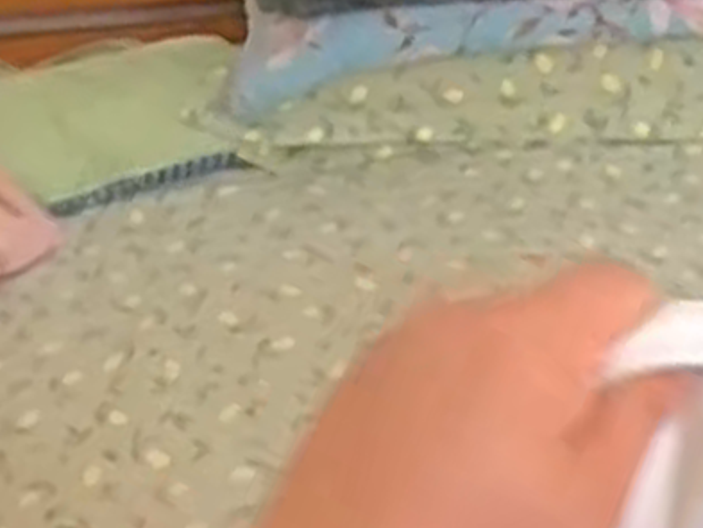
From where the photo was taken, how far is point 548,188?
1646mm

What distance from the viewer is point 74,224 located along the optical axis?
1.643m

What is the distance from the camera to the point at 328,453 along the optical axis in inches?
12.71

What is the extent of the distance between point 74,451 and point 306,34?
52.5 centimetres

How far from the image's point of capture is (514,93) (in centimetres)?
165.9

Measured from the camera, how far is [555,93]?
1.655m

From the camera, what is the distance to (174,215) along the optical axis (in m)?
1.656

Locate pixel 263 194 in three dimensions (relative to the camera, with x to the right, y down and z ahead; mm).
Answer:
(-99, -80, 1659)

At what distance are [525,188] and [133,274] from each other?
454mm

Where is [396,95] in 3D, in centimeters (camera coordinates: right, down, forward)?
(5.3, -19.5, 165.2)

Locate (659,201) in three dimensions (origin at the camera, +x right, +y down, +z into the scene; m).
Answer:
(0.351, -0.072, 1.596)

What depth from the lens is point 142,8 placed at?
2.005 m

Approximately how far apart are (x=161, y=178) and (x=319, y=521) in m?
1.383

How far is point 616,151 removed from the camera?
1677mm

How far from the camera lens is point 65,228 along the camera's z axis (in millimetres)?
1640
